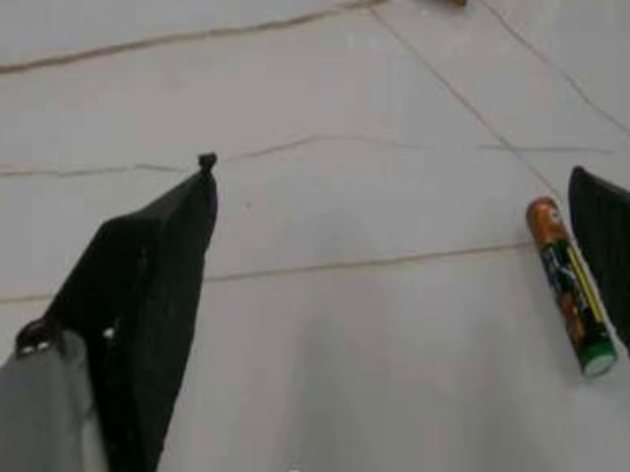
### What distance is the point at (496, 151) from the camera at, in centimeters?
18.9cm

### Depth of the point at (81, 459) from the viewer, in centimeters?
7.8cm

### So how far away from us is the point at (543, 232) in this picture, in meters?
0.164m

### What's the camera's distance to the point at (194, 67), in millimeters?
225mm

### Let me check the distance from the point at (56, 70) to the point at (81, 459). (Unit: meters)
0.191m

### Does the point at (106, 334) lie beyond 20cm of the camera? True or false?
false

